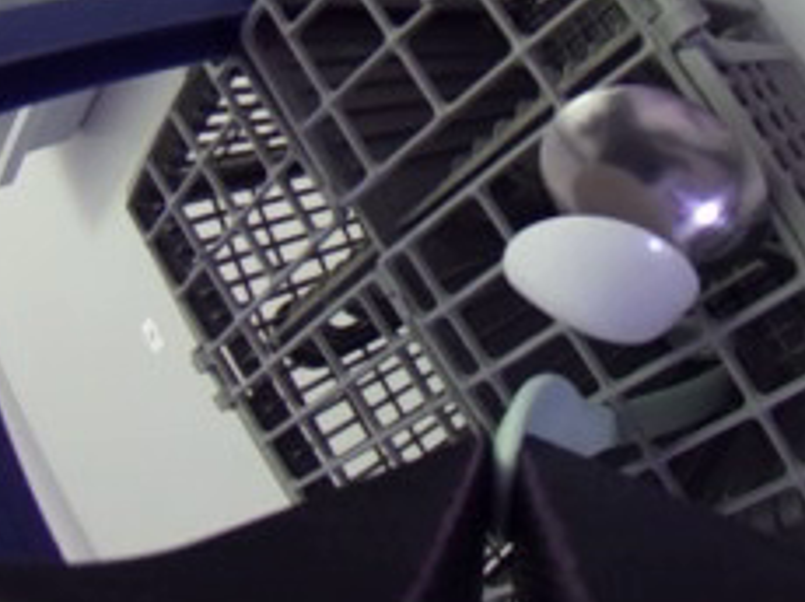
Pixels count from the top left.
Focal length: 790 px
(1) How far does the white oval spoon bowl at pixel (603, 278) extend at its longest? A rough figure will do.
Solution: around 3 centimeters
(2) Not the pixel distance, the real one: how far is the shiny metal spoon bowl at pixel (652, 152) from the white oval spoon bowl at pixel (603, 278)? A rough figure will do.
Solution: around 2 centimeters
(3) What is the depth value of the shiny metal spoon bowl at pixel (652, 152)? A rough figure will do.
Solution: around 10 centimeters
